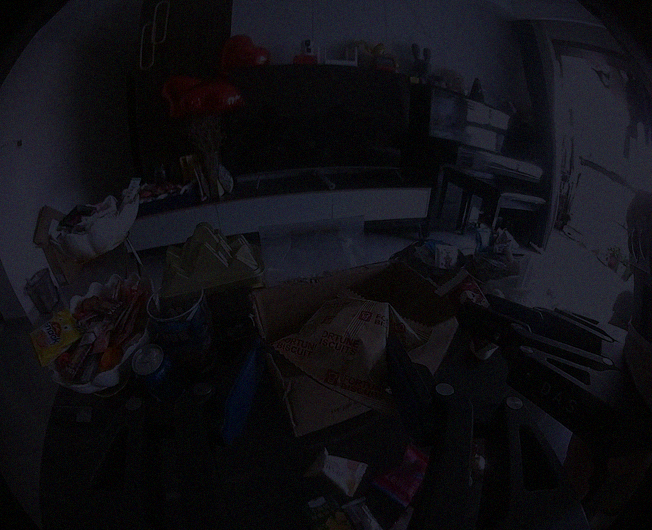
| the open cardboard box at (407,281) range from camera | 372mm |
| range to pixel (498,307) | 145mm |
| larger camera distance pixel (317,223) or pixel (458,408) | pixel (317,223) |
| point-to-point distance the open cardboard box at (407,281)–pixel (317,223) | 194mm |
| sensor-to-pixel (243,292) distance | 423mm |
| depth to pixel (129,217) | 323mm |
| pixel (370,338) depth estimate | 110mm |
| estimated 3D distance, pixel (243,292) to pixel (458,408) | 403mm |
